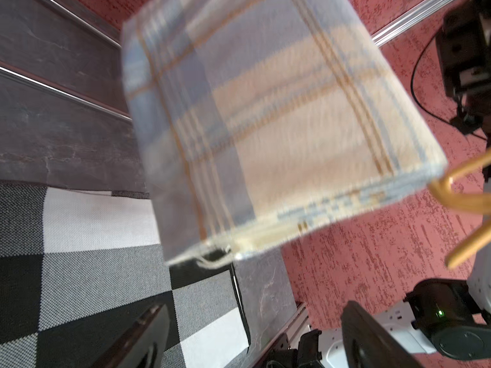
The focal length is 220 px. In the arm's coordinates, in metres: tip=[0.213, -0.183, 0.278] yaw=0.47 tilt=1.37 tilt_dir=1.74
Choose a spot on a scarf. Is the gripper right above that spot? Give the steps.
Scarf: pixel (265, 132)
Where the gripper would land: (19, 360)
Error right in the picture: about -0.010 m, ignoring height (the point only appears right of the landing spot because of the viewpoint)
Error up in the picture: about 0.102 m
Picture right, in the arm's axes = (cos(yaw), sin(yaw)) = (cos(0.47), sin(0.47)) = (0.892, 0.453)
Picture up, in the arm's axes = (-sin(yaw), cos(yaw)) = (-0.453, 0.892)
Move = error right * picture right + error up * picture up = -0.010 * (0.892, 0.453) + 0.102 * (-0.453, 0.892) = (-0.055, 0.086) m
Target = tip + move = (0.213, -0.183) + (-0.055, 0.086) = (0.158, -0.097) m
Distance to move = sqrt((-0.055)^2 + 0.086^2) = 0.102 m
Lined up (within 0.02 m)? 0.102 >= 0.02, so no
